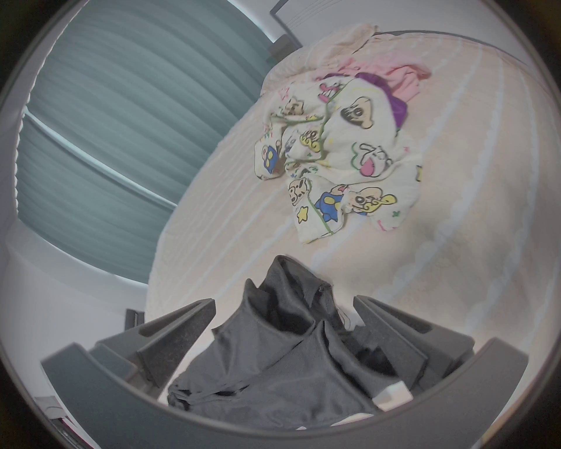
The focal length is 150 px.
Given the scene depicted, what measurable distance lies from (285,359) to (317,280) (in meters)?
0.089

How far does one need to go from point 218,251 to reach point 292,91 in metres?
0.348

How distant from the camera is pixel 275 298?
0.562 ft

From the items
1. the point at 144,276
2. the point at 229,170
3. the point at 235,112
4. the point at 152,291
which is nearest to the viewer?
the point at 229,170

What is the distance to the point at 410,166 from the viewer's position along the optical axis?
4.40 inches

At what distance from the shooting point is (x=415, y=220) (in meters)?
0.121

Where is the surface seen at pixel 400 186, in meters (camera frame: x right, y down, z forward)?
(0.117, -0.038, 0.122)

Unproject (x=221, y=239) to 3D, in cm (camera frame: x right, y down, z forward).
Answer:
(-13.9, 3.6, 34.8)

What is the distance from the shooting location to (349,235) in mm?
163

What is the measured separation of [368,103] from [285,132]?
0.139 meters

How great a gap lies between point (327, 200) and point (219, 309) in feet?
0.885

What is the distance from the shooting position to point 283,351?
0.122 metres

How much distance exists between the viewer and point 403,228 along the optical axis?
5.00 inches

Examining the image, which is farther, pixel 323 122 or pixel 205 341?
pixel 205 341

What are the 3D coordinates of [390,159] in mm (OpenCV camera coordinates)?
(106, -63, 119)

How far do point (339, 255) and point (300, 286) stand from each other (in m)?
0.056

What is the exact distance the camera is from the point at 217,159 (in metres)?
0.764

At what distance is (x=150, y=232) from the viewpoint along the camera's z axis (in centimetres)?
143.8

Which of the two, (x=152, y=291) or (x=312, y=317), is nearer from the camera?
(x=312, y=317)

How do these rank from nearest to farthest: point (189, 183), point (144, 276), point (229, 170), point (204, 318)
point (204, 318) < point (229, 170) < point (189, 183) < point (144, 276)

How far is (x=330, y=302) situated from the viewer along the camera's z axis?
0.142m

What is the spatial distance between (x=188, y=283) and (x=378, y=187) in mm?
503

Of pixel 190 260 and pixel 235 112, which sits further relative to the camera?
pixel 235 112
